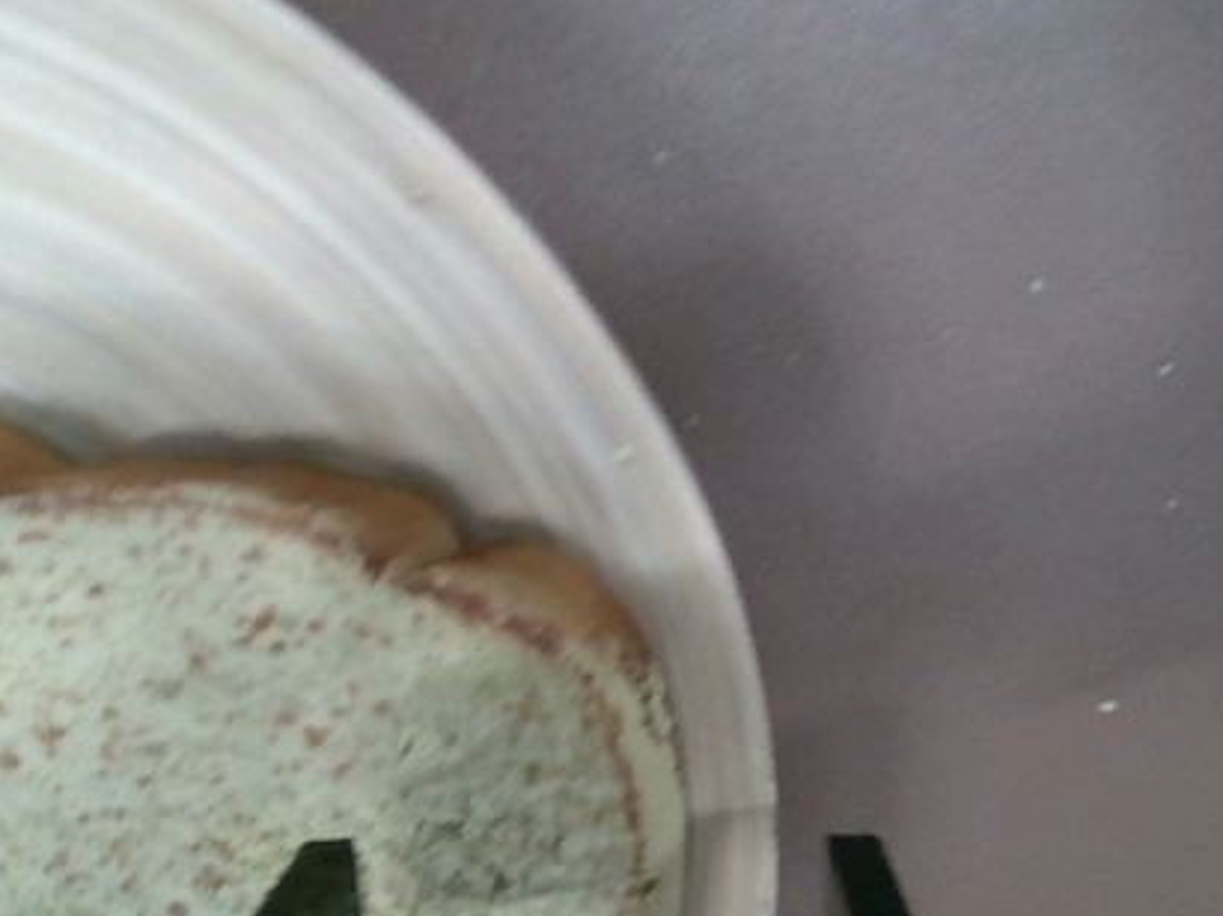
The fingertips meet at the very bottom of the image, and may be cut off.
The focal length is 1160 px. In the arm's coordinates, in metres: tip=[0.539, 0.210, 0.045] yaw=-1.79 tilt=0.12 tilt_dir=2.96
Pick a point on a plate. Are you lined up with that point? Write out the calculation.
Plate: pixel (37, 156)
Where the gripper would land: (592, 884)
Error right in the picture ≈ -0.072 m
Error up in the picture ≈ 0.102 m
Picture right, in the arm's axes = (cos(yaw), sin(yaw)) = (cos(-1.79), sin(-1.79)) = (-0.217, -0.976)
Picture up, in the arm's axes = (-sin(yaw), cos(yaw)) = (0.976, -0.217)
Move = error right × picture right + error up × picture up = -0.072 × (-0.217, -0.976) + 0.102 × (0.976, -0.217) = (0.115, 0.048) m
Target = tip + move = (0.539, 0.210) + (0.115, 0.048) = (0.654, 0.258) m
Distance to move = √(0.115² + 0.048²) = 0.125 m
Lined up (within 0.02 m)? 0.125 ≥ 0.02, so no
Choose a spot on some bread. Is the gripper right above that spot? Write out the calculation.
Bread: pixel (69, 697)
Where the gripper would land: (592, 884)
Error right in the picture ≈ -0.073 m
Error up in the picture ≈ 0.028 m
Picture right, in the arm's axes = (cos(yaw), sin(yaw)) = (cos(-1.79), sin(-1.79)) = (-0.217, -0.976)
Picture up, in the arm's axes = (-sin(yaw), cos(yaw)) = (0.976, -0.217)
Move = error right × picture right + error up × picture up = -0.073 × (-0.217, -0.976) + 0.028 × (0.976, -0.217) = (0.043, 0.065) m
Target = tip + move = (0.539, 0.210) + (0.043, 0.065) = (0.582, 0.275) m
Distance to move = √(0.043² + 0.065²) = 0.078 m
Lined up (within 0.02 m)? 0.078 ≥ 0.02, so no
